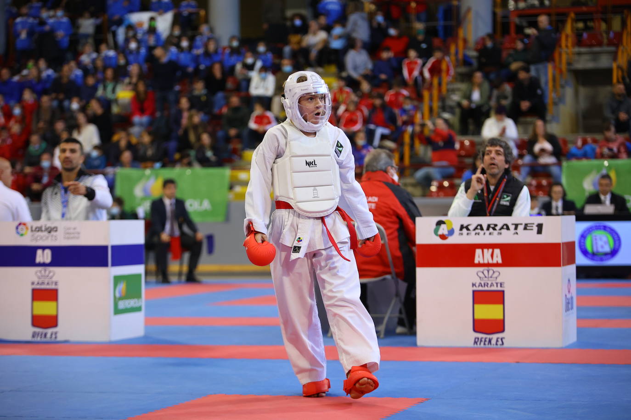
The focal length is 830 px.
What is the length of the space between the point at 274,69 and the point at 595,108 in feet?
25.0

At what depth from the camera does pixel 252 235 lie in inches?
183

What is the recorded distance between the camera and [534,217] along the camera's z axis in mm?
6602

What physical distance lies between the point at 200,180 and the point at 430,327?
8917 millimetres

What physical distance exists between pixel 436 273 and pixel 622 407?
2626 mm

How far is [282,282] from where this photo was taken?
4.82m

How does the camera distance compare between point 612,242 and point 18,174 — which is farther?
point 18,174

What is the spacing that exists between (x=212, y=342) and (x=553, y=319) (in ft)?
9.38

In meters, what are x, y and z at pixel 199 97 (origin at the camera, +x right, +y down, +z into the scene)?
(-2.58, -2.50, 18.48)

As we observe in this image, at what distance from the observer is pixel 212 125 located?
18.2 m

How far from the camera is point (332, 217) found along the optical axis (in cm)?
484

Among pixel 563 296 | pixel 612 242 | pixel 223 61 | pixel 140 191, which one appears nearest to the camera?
pixel 563 296

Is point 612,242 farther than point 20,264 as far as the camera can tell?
Yes

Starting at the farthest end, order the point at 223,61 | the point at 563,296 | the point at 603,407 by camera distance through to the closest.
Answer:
1. the point at 223,61
2. the point at 563,296
3. the point at 603,407

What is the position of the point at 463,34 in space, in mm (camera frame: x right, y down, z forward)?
(3555, -4227, 20016)

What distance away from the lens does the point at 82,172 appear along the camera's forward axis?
7.36 meters

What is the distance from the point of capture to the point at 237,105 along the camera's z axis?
17562 millimetres

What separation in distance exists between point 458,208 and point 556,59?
12.1 m

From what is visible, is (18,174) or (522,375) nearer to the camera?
(522,375)

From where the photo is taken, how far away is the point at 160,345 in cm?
712

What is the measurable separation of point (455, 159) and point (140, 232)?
783 centimetres

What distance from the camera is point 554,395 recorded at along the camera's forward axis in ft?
15.4

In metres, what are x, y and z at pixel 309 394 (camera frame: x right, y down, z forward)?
(-0.04, 1.07, 4.82)
